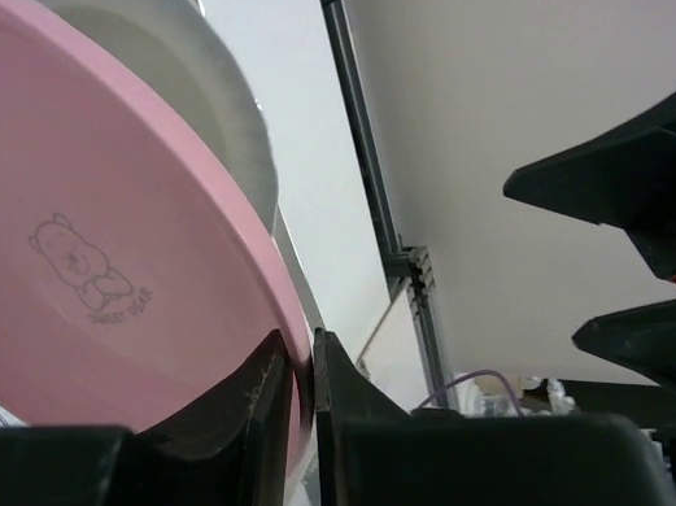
> What's the distance from my viewpoint to the pink plate at (73, 223), in millimeters? No need to be exact. Leave out the unit.
153
> Please determine how far apart the pink plate at (73, 223) and the point at (504, 165) are. (Unit: millimeters) No need to be exact. Leave out the unit.
810
> Which of these two is further from the camera: the point at (395, 164), the point at (165, 164)?
point at (395, 164)
> distance from camera to the point at (504, 165), in millimeters? No need to be exact. Leave out the unit.
866
